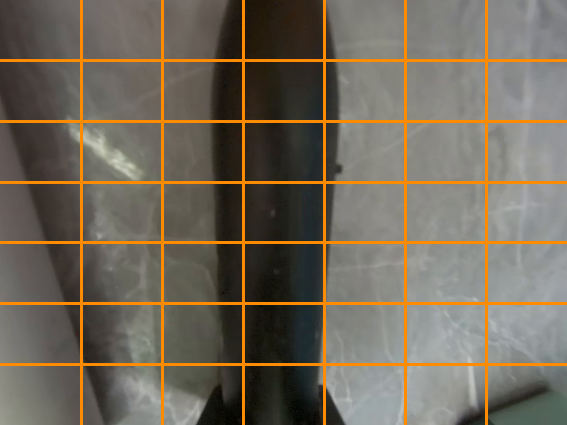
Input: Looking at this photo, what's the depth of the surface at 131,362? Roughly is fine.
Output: It's roughly 84 mm from the lens.
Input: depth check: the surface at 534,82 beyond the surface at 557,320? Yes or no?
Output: No.
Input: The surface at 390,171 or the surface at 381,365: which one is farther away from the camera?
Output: Looks like the surface at 381,365.
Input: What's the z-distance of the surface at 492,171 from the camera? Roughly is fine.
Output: Roughly 87 mm.
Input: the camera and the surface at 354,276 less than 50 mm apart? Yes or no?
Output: No.
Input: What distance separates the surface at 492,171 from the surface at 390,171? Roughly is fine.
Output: Best guess: 30 mm.
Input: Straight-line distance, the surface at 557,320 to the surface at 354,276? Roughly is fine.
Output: It's about 85 mm.
